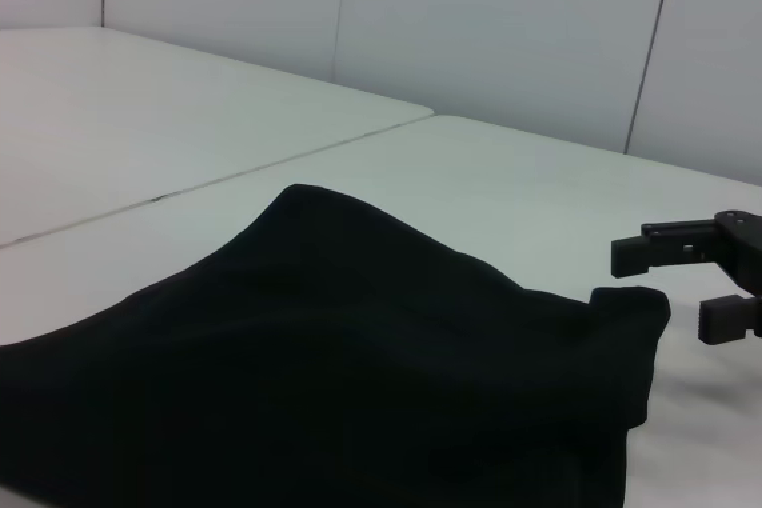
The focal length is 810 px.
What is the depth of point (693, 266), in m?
0.564
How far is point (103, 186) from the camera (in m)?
0.575
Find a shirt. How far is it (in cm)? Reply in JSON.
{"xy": [318, 375], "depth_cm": 34.6}
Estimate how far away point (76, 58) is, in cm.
96.1
